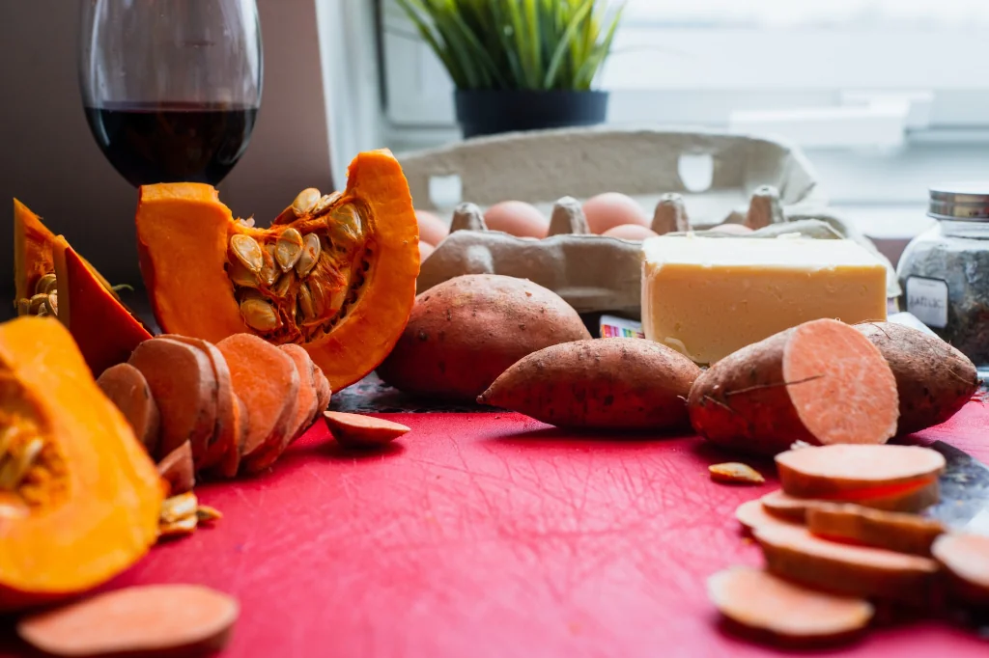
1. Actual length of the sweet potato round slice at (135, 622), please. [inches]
roughly 3.1 in
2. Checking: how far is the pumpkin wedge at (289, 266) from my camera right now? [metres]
roughly 0.802 m
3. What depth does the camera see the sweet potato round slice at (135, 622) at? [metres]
roughly 0.574 m
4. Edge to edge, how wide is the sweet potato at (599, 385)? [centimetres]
roughly 4.3 cm
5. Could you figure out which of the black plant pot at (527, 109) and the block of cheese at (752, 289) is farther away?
the black plant pot
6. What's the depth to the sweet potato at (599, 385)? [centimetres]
roughly 76.0 cm
